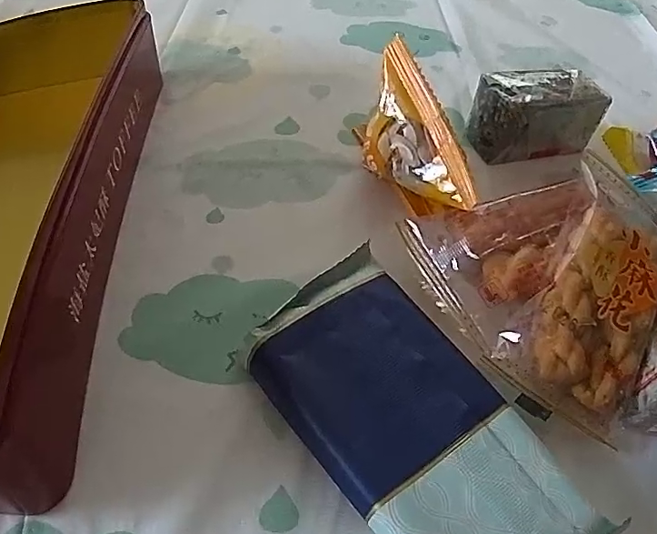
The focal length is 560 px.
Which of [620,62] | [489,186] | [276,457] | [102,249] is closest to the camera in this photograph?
[276,457]

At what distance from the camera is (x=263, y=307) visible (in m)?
0.193

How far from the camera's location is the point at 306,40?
12.29 inches

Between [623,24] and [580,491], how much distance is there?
39.3cm

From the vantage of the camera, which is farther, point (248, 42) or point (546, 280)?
point (248, 42)

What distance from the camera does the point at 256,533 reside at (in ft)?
0.477

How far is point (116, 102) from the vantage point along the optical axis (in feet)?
0.685

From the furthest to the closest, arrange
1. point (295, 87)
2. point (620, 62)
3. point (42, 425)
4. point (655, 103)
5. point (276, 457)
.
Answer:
point (620, 62) → point (655, 103) → point (295, 87) → point (276, 457) → point (42, 425)

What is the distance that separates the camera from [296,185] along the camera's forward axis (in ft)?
0.764

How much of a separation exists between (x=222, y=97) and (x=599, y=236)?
0.189m

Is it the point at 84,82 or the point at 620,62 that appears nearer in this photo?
the point at 84,82

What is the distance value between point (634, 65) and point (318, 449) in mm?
345

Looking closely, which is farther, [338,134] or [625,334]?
[338,134]

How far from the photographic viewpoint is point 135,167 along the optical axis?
0.785ft

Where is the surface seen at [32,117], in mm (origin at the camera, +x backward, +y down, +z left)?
(-270, -89, 159)

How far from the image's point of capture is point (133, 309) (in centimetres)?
19.3

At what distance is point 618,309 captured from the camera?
16.4 centimetres

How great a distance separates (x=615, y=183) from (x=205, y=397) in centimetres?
17.0

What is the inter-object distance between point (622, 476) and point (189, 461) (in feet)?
0.462

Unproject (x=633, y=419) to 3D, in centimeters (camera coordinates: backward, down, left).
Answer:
(-16.1, 4.6, -10.2)

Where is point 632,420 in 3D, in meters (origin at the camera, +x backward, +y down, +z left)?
(-0.162, 0.046, -0.102)

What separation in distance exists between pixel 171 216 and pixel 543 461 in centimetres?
16.5

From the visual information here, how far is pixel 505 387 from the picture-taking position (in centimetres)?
17.2
